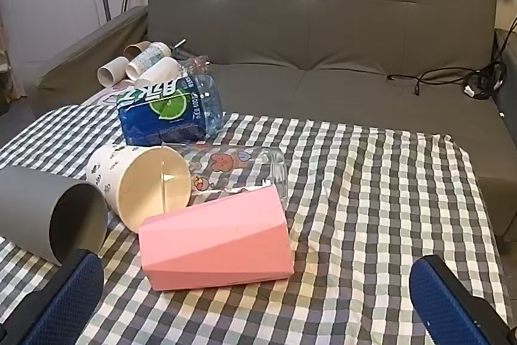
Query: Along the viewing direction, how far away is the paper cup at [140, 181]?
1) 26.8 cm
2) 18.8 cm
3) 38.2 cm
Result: 1
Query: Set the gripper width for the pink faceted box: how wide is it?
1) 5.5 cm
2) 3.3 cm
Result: 1
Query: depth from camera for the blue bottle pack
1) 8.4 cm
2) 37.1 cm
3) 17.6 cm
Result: 2
